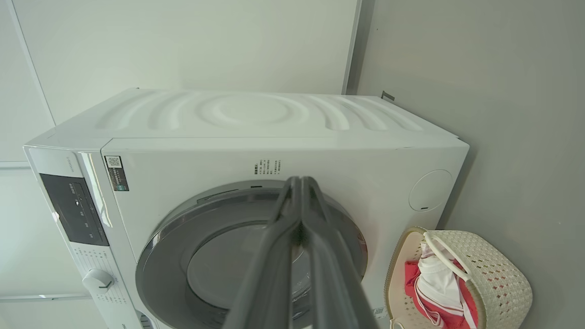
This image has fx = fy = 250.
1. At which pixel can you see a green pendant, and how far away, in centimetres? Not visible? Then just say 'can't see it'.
can't see it
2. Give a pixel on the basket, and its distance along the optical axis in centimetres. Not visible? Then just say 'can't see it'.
500,284, 40 cm
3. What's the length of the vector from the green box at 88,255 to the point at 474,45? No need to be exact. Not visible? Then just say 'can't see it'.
can't see it
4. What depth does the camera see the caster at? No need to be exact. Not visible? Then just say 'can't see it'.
can't see it
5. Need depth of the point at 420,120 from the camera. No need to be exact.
67 cm
